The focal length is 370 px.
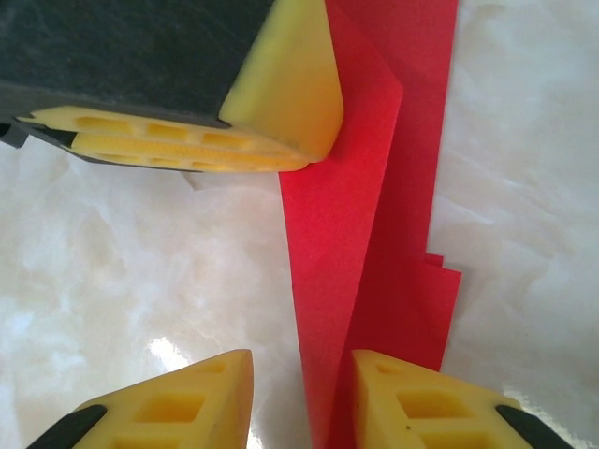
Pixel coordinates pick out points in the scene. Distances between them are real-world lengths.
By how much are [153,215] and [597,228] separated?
0.134 metres

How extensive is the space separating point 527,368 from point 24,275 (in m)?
0.174

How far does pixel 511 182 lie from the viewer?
3.95 inches

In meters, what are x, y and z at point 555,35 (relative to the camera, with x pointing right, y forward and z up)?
(0.074, 0.105, 0.056)

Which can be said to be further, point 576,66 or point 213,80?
point 576,66

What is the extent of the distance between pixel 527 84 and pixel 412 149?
0.037 m

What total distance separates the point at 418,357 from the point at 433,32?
3.81 inches

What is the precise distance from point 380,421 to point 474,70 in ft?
0.332

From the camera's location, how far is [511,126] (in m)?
0.103

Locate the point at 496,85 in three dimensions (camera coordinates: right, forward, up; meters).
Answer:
(0.058, 0.107, 0.042)

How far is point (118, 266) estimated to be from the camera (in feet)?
0.431

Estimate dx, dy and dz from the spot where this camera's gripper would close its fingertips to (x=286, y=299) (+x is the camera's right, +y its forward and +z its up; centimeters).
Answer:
(-0.5, 1.8, 1.4)

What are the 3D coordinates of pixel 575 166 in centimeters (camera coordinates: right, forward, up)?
(7.3, 9.7, 1.6)

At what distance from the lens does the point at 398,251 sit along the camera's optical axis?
0.102m

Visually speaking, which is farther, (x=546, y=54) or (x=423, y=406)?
(x=546, y=54)

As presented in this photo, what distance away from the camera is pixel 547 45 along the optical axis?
0.105m

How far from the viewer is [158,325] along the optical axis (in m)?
0.122

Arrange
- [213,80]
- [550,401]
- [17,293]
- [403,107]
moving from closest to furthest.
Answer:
1. [213,80]
2. [550,401]
3. [403,107]
4. [17,293]

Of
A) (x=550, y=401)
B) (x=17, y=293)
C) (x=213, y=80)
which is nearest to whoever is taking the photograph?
(x=213, y=80)

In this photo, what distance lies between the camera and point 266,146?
72 mm

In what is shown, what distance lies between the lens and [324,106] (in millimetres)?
80

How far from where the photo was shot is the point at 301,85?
0.067 meters

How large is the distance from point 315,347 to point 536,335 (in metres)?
0.056

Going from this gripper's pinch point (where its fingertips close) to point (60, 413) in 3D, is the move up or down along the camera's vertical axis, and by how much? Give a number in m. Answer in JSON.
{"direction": "down", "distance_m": 0.029}

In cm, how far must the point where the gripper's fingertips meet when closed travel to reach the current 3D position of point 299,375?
1.4

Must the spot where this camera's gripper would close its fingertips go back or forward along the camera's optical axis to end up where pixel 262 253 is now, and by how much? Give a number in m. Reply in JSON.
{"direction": "forward", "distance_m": 0.023}

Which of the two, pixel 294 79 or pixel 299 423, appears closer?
pixel 294 79
